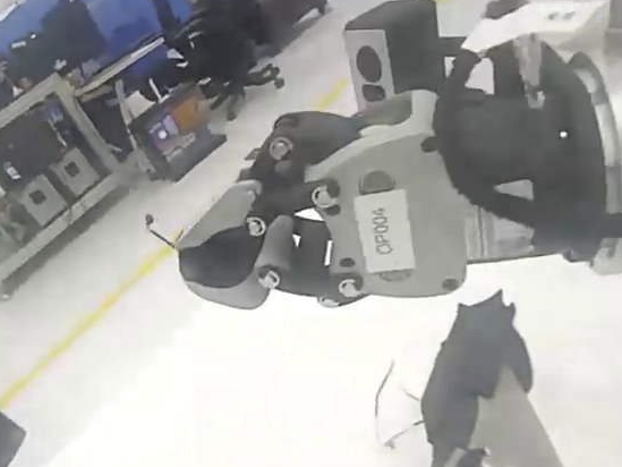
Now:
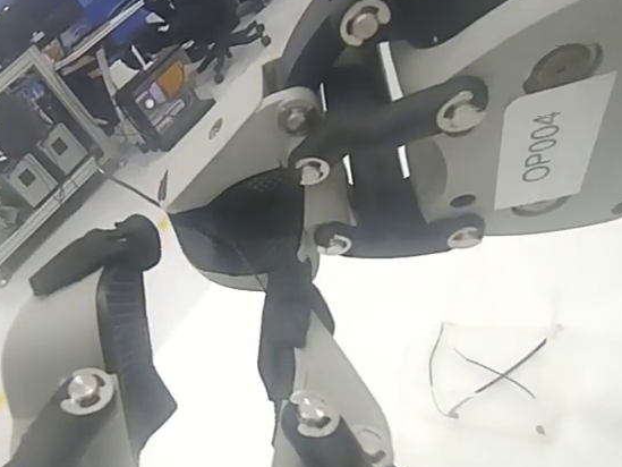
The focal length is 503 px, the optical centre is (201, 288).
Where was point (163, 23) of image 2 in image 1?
[182, 59]
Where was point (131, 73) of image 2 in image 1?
[148, 104]
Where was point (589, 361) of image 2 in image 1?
hidden
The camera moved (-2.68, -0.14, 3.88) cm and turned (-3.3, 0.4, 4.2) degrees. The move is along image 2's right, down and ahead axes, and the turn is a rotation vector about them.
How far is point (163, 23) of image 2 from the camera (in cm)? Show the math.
In image 1: (182, 59)
Lens distortion: small
Corrected for the turn = (182, 59) rotated by (3.3, -0.4, -4.2) degrees = (160, 25)
Parallax in x = 160 - 163 = -3 px, too small to triangulate
Depth ~ 354.8 cm
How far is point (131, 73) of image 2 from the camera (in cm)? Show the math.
In image 1: (148, 104)
Lens distortion: small
Corrected for the turn = (148, 104) rotated by (3.3, -0.4, -4.2) degrees = (128, 75)
Parallax in x = 128 - 131 = -3 px, too small to triangulate
Depth ~ 333.0 cm
